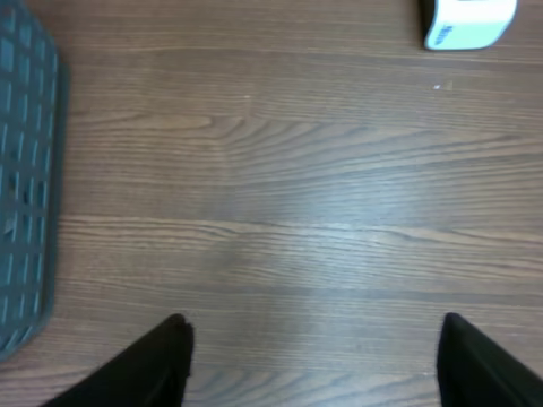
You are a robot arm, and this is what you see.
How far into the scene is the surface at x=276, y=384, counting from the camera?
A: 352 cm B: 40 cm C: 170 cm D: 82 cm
B
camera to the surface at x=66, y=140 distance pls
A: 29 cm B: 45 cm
B
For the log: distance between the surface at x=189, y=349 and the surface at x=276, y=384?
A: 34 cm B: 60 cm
A
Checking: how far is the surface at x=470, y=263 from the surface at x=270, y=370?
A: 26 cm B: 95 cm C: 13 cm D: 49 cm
A
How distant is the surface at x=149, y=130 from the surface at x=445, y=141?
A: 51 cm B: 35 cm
B
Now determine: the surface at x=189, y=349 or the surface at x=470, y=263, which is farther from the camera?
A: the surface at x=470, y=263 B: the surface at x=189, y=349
A
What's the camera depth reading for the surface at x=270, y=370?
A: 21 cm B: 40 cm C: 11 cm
B
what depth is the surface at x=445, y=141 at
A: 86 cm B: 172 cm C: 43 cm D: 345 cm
C
